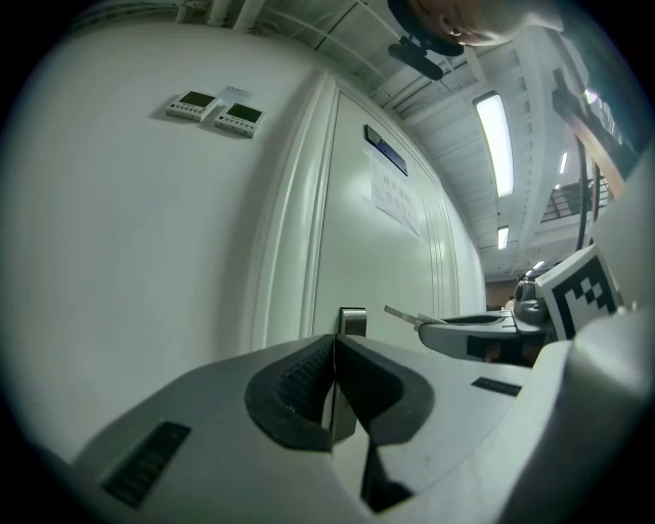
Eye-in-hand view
Can you tell me whether the point at (x=427, y=213) or the lock plate at (x=352, y=321) is closer to the camera?
The lock plate at (x=352, y=321)

When you look at this photo, can you tell me which of the two, the point at (x=452, y=303) or the point at (x=273, y=177), is positioned farther away from the camera that took it?
The point at (x=452, y=303)

which is nearer, the point at (x=452, y=296) or the point at (x=284, y=184)
The point at (x=284, y=184)

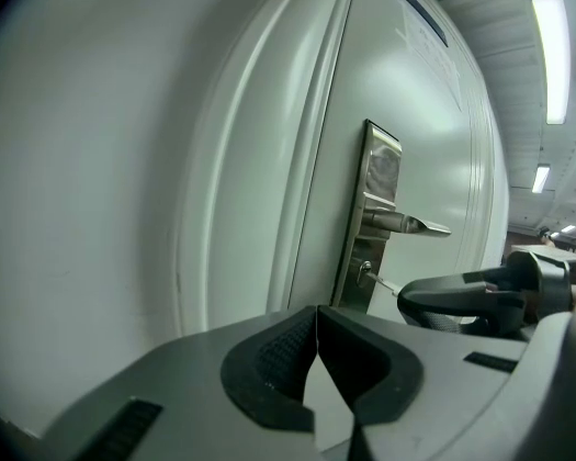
Can you tell me whether the point at (x=228, y=249) or the keyhole at (x=366, y=269) is closer to the camera?
The point at (x=228, y=249)

When you look at this photo, can you tell me which of the two, the point at (x=306, y=72) or the point at (x=449, y=287), is positioned farther away from the camera that took it?
The point at (x=306, y=72)

which is nearer, the point at (x=227, y=295) or the point at (x=327, y=300)
The point at (x=227, y=295)

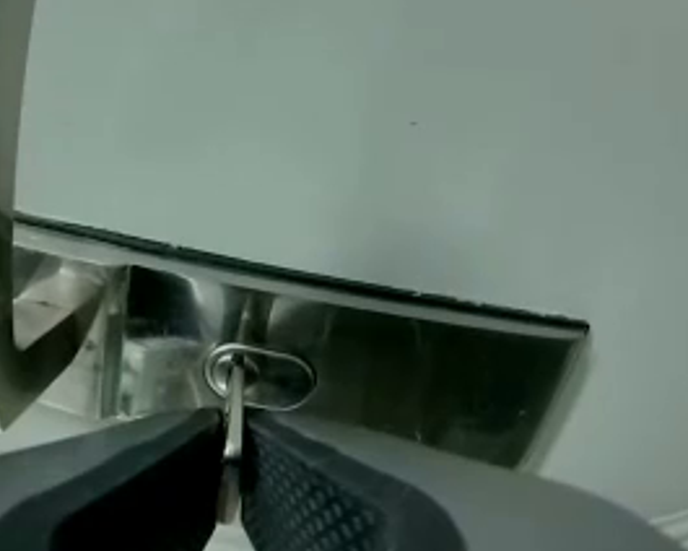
Can you tell me whether the point at (x=183, y=152) or the plate at (x=421, y=354) is closer to the camera?
The point at (x=183, y=152)

When you look at this photo, can you tell me which of the two, the point at (x=232, y=40) or the point at (x=595, y=287), is positioned farther away from the camera that took it?
The point at (x=595, y=287)

which is nearer, the point at (x=455, y=440) or the point at (x=549, y=66)
The point at (x=549, y=66)

